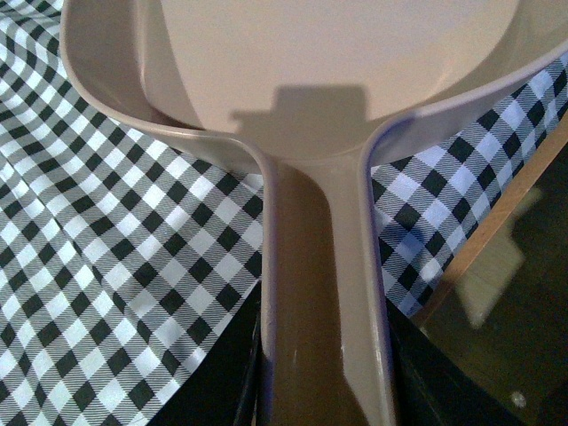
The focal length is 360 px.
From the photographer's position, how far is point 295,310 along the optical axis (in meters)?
0.089

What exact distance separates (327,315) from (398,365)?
2.0cm

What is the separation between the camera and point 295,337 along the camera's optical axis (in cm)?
8.7

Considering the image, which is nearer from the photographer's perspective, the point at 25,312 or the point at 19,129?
the point at 25,312

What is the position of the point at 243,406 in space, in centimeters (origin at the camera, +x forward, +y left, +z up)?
(6.4, 0.7, -3.4)

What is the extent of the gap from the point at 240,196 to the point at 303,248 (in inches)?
3.87

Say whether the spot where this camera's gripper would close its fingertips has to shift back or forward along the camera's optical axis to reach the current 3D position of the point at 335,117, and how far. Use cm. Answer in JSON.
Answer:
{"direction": "forward", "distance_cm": 6.3}

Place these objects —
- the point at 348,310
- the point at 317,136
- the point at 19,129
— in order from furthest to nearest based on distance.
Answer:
the point at 19,129 → the point at 317,136 → the point at 348,310

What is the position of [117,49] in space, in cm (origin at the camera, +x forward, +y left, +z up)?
(18.3, 8.7, 8.8)

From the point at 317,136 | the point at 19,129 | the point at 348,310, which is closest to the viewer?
the point at 348,310

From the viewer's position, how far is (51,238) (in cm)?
21.1

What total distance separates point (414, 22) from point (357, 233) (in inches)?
5.30

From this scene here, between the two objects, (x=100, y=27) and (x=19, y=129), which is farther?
(x=19, y=129)

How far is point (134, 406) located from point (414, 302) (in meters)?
0.144

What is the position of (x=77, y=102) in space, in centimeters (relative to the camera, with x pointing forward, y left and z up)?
(24.3, 14.2, 8.0)

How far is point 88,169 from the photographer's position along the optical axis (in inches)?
8.62

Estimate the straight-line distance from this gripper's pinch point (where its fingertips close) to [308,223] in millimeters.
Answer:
20

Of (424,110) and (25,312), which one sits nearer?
(424,110)

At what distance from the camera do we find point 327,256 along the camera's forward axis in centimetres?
9.7

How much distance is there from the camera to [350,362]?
0.271 ft

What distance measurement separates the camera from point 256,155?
0.309ft

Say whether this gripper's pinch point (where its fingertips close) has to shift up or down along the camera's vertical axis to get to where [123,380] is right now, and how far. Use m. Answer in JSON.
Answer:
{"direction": "down", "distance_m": 0.057}

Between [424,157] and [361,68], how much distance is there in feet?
0.175

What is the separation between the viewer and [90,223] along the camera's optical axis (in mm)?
201

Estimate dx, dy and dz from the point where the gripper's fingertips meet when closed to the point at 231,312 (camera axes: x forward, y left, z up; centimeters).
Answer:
(7.0, 3.4, -2.5)

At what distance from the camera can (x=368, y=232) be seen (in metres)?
0.084

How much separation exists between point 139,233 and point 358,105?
5.23 inches
